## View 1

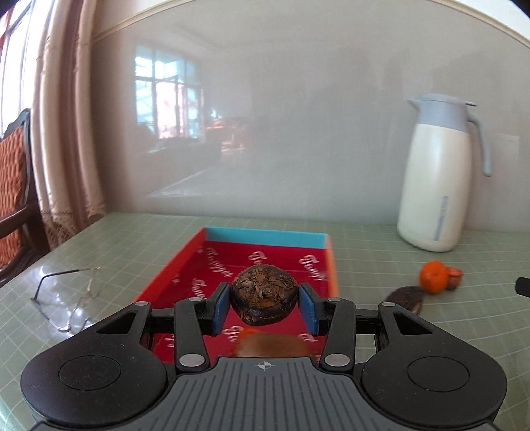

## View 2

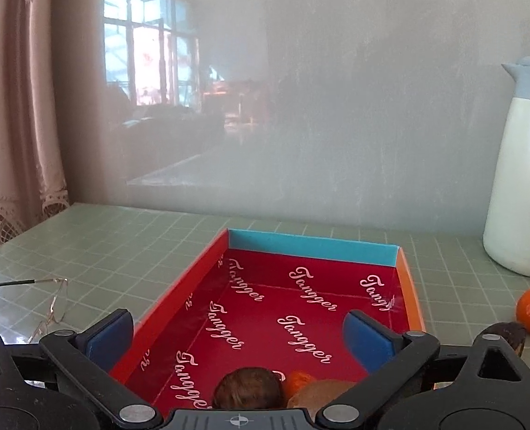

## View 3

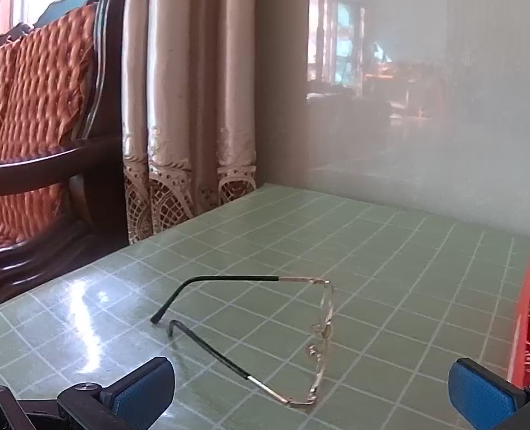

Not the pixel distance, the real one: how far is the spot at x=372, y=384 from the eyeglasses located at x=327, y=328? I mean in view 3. 62 mm
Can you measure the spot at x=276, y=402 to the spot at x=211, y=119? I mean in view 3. 490 mm
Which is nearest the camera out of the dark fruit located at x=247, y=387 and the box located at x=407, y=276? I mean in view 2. The dark fruit
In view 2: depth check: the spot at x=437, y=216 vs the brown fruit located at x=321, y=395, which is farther The spot at x=437, y=216
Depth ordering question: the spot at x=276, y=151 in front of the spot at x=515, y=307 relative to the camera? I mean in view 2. No
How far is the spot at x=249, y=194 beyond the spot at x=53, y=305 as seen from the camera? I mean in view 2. 260 mm
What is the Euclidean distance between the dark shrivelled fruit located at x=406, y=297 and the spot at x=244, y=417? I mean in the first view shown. 237 mm
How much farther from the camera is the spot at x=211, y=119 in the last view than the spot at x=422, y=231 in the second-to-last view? 145 mm
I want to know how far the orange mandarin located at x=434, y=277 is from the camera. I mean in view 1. 243 mm
